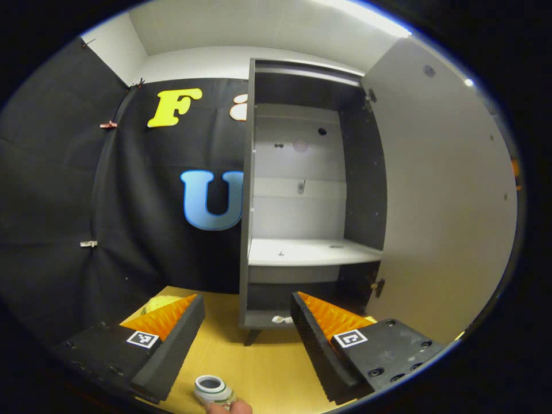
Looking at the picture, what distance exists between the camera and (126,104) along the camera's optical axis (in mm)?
673

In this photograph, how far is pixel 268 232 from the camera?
65.1 cm

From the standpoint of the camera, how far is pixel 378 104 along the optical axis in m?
0.385

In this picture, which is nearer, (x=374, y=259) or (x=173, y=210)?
(x=374, y=259)

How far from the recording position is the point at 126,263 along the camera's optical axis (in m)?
0.669

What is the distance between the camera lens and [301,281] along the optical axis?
0.651 metres

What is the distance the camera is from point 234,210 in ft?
2.633

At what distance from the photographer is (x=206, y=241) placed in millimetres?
776

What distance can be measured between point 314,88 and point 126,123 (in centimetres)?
99.8

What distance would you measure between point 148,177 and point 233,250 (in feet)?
1.900

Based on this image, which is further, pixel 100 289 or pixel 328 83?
pixel 100 289

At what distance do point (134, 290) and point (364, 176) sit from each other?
1.215m

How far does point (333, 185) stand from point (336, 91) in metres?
0.406

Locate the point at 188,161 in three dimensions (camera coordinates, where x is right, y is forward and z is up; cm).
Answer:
(-40.2, 76.9, 24.9)

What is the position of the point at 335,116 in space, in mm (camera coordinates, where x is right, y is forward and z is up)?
(284, 708, 455)

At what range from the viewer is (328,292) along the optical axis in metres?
0.572

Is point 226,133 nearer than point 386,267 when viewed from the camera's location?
No

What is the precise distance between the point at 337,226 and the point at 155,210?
0.808 meters

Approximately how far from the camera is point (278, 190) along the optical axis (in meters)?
0.653

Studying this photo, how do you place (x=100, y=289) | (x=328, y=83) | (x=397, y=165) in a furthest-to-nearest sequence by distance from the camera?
(x=100, y=289)
(x=328, y=83)
(x=397, y=165)

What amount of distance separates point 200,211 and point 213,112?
60.4 centimetres

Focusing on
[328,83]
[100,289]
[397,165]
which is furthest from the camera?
[100,289]

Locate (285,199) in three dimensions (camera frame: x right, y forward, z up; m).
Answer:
(0.034, 0.656, 0.029)
